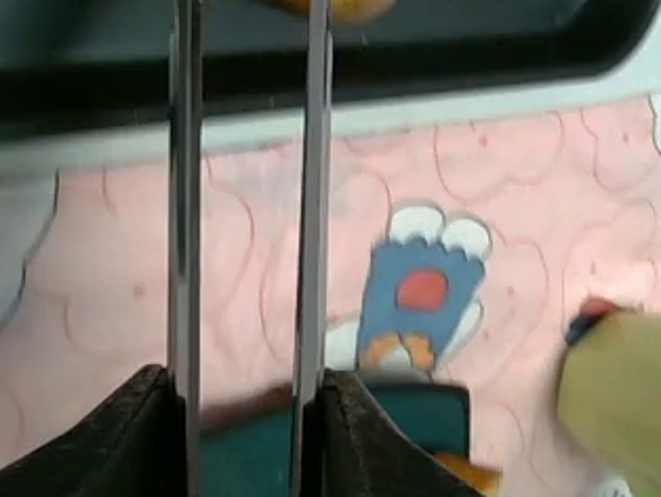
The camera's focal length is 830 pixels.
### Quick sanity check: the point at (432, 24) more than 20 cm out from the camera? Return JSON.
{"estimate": true}

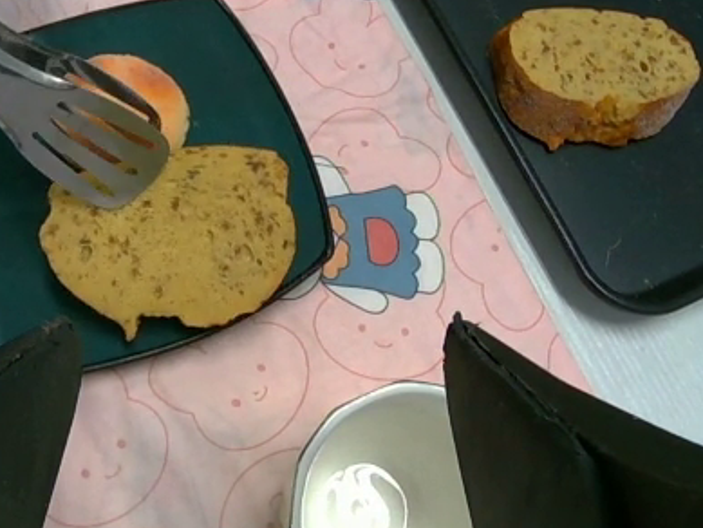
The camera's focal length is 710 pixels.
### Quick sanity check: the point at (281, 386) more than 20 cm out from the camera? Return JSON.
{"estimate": true}

